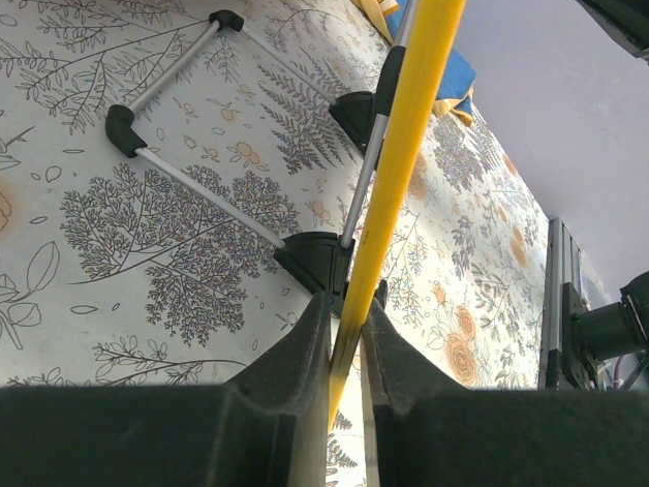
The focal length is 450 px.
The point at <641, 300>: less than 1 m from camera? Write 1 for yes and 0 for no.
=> 1
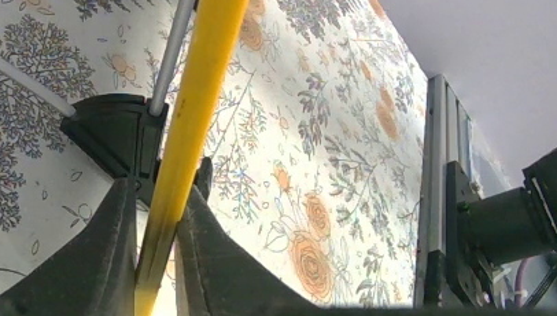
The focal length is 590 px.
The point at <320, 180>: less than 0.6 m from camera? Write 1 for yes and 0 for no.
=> 1
